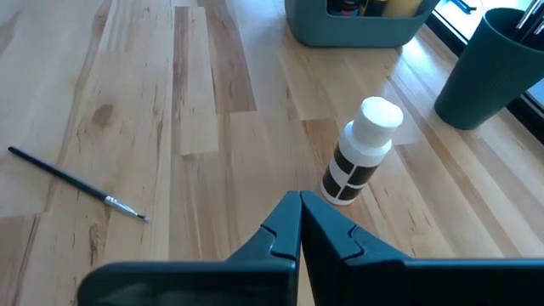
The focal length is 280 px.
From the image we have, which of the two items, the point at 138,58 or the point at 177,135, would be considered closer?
the point at 177,135

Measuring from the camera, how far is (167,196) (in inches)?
8.95

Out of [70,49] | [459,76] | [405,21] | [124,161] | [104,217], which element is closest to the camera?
[104,217]

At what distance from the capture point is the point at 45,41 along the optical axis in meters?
0.329

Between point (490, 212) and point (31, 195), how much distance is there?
1.292ft

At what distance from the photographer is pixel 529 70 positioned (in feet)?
0.791

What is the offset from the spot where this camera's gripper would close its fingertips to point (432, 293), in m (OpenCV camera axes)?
(0.010, 0.000, -0.073)

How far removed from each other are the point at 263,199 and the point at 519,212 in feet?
0.793

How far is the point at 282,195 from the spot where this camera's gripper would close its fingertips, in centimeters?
13.2

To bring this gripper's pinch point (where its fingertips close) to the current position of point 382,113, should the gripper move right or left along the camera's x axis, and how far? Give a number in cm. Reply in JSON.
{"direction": "right", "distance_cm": 5.5}

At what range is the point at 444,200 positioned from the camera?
10.08 inches

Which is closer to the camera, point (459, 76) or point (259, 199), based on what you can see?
point (259, 199)

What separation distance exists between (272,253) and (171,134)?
0.765ft

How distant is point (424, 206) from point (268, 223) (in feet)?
0.732

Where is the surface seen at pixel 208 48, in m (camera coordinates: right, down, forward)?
(-0.090, -0.137, 0.358)

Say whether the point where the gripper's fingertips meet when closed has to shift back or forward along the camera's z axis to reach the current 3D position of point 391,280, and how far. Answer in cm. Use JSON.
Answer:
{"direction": "back", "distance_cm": 7.0}

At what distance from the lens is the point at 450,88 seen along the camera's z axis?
304 mm

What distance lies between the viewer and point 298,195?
0.101m

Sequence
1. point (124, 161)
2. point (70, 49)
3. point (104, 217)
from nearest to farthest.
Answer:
point (104, 217), point (124, 161), point (70, 49)

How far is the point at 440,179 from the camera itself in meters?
0.270

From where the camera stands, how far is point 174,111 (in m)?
0.285

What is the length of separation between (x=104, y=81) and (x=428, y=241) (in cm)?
35.9

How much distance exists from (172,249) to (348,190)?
0.142 metres

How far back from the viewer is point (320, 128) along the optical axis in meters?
0.293

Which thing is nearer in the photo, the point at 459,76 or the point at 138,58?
the point at 459,76

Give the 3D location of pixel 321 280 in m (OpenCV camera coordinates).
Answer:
(0.012, 0.035, 0.075)

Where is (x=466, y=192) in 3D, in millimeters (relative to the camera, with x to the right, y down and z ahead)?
(182, 38, 264)
